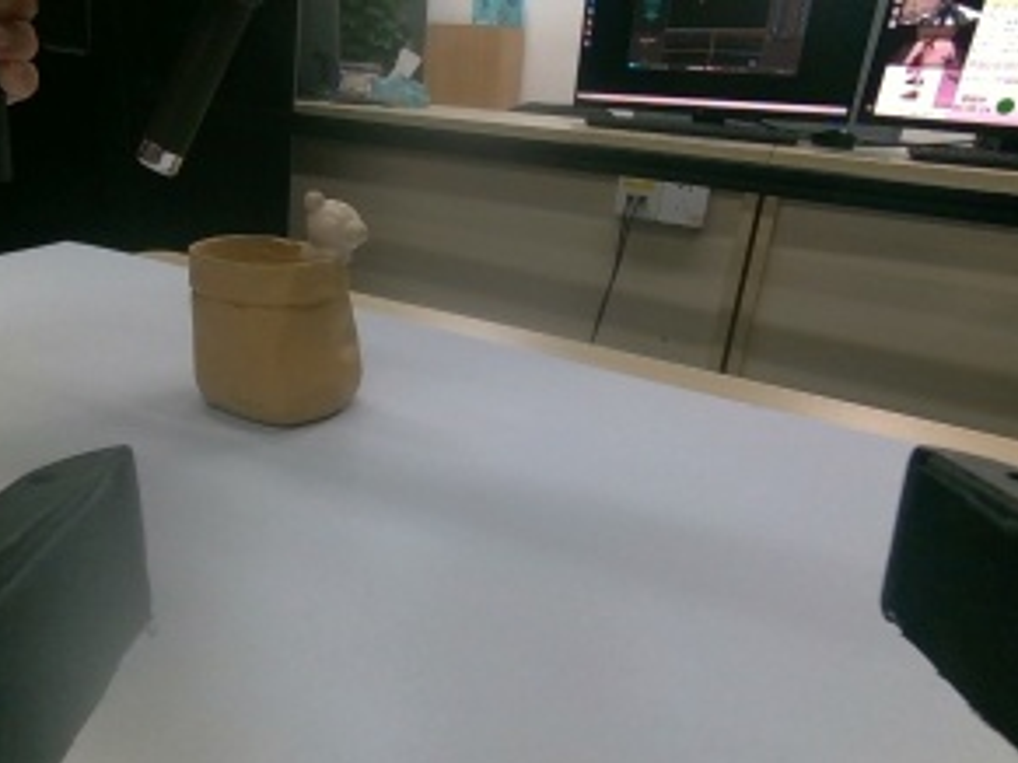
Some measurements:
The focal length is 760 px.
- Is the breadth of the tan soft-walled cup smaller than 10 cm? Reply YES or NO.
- YES.
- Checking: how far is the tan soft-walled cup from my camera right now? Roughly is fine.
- 35 cm.
